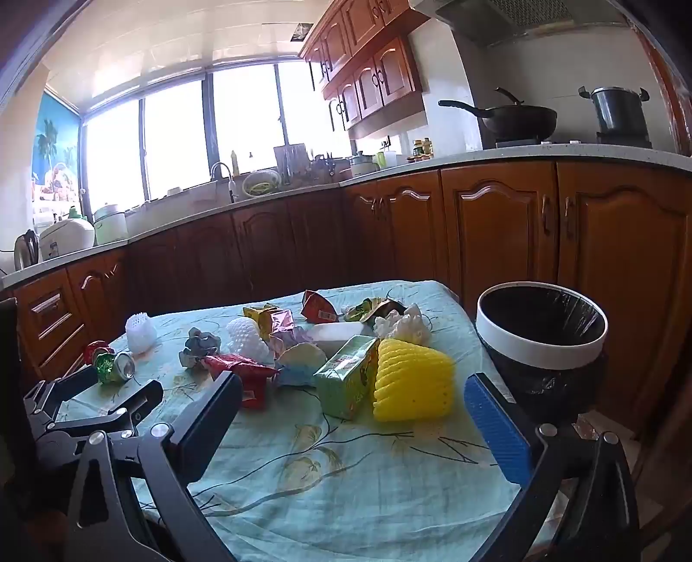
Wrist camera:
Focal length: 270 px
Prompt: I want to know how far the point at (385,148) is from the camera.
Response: 1.98 m

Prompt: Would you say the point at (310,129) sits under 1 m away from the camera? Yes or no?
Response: no

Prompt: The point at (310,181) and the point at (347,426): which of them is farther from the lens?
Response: the point at (310,181)

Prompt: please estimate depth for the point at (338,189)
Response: 1.67 m

